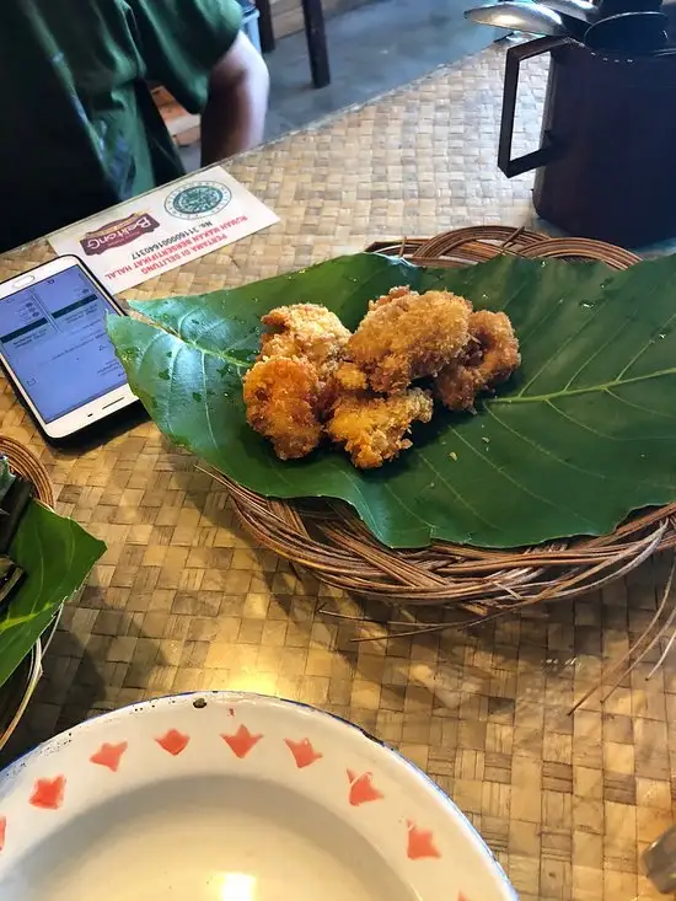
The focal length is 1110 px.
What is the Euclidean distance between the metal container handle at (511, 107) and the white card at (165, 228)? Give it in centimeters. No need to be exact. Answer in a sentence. Between the metal container handle at (511, 107) and the white card at (165, 228), the distance is 26 cm.
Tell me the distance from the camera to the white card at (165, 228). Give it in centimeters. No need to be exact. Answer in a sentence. From the look of it, the white card at (165, 228) is 80 cm from the camera.
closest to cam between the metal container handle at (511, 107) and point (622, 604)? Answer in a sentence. When the metal container handle at (511, 107) and point (622, 604) are compared by distance to the camera, the closer is point (622, 604).
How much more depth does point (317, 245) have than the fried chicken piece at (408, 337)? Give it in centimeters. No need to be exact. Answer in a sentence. How much farther point (317, 245) is than the fried chicken piece at (408, 337) from the camera: 17 cm.
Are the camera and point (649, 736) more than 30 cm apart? Yes.
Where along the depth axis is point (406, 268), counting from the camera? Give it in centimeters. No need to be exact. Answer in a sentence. Measured from the camera, point (406, 268) is 67 cm away.
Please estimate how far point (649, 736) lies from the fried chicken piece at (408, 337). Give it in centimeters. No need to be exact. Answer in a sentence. The distance of point (649, 736) from the fried chicken piece at (408, 337) is about 24 cm.
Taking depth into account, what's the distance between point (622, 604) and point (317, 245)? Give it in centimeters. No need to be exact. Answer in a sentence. In the real scene, point (622, 604) and point (317, 245) are separated by 33 cm, point to point.
